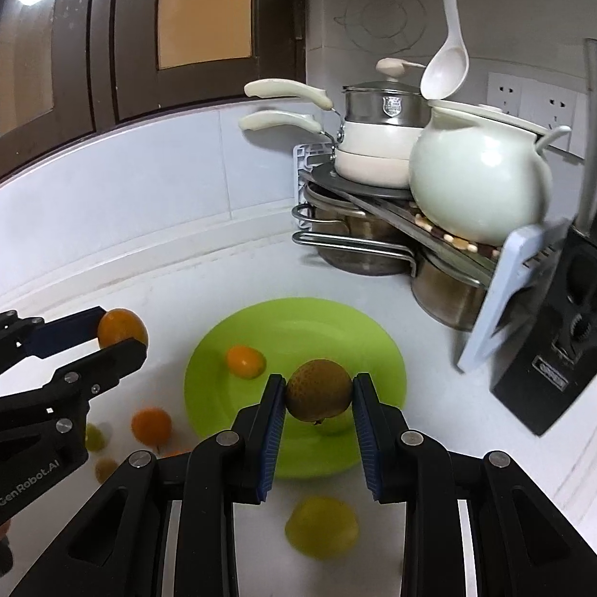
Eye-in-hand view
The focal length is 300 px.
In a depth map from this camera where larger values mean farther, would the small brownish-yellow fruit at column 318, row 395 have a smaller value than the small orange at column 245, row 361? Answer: yes
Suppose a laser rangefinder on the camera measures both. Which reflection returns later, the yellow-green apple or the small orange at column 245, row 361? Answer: the small orange
